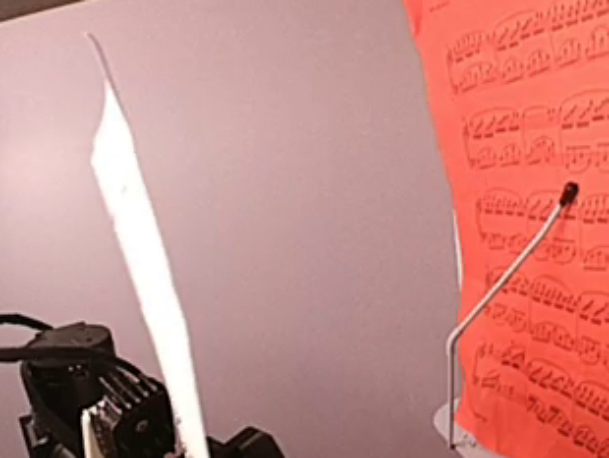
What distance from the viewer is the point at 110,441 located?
29.0cm

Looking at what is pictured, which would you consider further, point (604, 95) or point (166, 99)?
point (166, 99)

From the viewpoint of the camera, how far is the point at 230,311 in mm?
848

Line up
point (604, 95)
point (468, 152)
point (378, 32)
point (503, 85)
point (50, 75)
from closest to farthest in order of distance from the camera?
1. point (604, 95)
2. point (503, 85)
3. point (468, 152)
4. point (50, 75)
5. point (378, 32)

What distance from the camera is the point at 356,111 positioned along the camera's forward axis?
874 mm

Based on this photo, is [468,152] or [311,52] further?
[311,52]

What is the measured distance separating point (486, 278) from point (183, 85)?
542 millimetres

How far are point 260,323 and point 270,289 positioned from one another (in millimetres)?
45

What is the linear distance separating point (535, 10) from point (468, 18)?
62 mm

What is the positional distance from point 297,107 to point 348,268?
0.722 ft

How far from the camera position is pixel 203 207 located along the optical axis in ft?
2.754

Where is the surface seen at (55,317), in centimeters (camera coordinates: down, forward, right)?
(11.0, 80.6, -31.7)

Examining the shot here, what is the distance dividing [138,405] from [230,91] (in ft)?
1.995

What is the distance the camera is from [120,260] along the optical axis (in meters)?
0.822

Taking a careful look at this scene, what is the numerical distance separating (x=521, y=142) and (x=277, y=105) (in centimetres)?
53.9

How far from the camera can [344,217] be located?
34.38 inches

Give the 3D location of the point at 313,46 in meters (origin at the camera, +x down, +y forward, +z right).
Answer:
(-0.241, 0.862, 0.014)

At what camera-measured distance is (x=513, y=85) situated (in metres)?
0.346

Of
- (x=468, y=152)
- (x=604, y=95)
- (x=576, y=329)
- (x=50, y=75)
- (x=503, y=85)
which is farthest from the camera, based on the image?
(x=50, y=75)

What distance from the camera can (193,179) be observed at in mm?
837

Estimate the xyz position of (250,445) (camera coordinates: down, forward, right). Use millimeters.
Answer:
(117, 349, -29)

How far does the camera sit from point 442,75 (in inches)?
16.09
